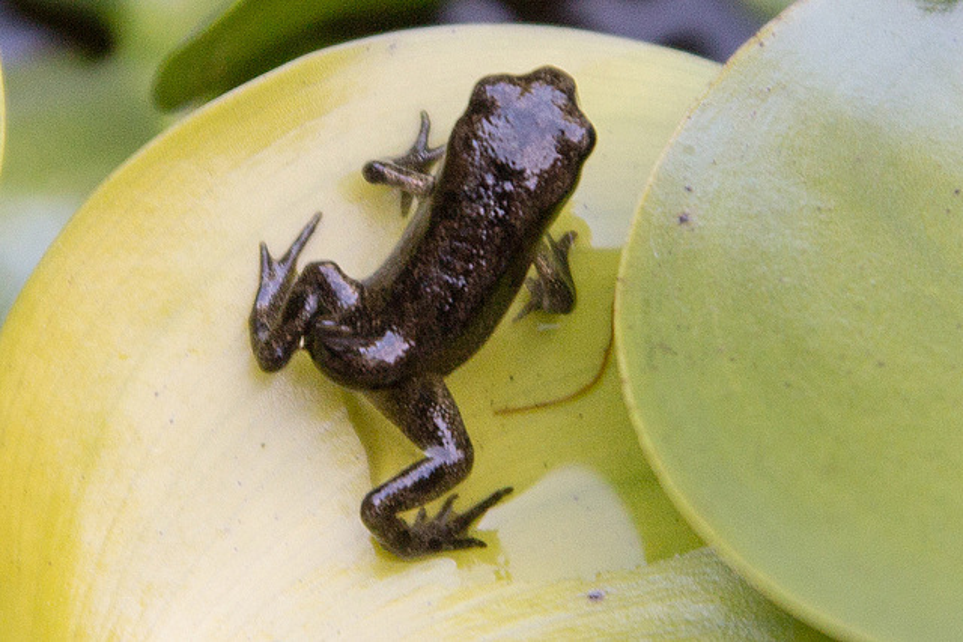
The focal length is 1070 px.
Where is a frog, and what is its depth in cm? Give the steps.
Pixel: (438, 287)
Endpoints: (361, 517), (533, 71)
Apparent size = √((533 − 361)² + (517 − 71)²) = 478 px
Real size ≈ 1.8 cm
Depth = focal length × real size ÷ apparent size = 1070 × 1.8 ÷ 478 = 4.0 cm
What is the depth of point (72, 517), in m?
0.04
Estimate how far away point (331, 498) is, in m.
0.04
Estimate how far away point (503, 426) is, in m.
0.04
